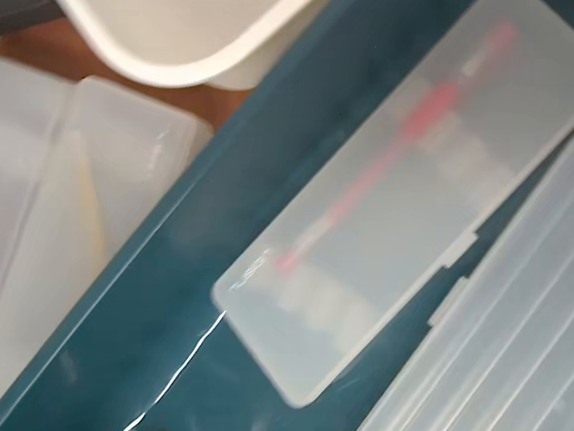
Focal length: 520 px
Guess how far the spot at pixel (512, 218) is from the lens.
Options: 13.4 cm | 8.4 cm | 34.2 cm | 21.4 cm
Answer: 21.4 cm
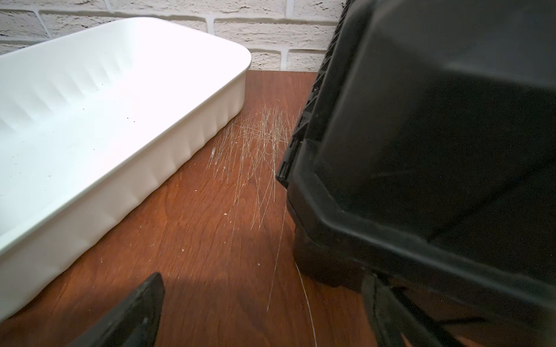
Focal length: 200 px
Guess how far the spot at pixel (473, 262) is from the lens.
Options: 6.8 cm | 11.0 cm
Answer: 6.8 cm
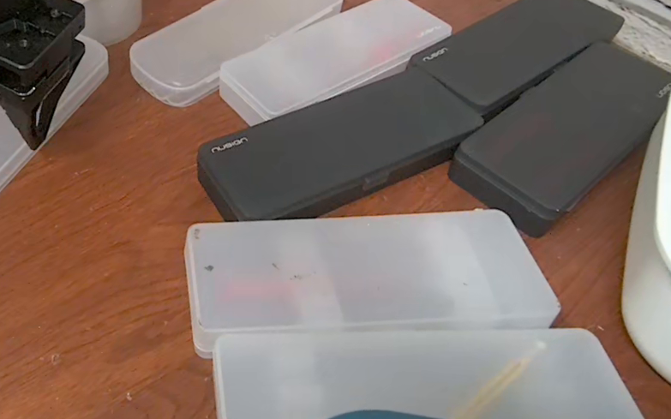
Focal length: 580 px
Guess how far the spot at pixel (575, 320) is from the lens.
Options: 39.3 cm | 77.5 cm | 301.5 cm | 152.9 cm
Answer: 39.3 cm
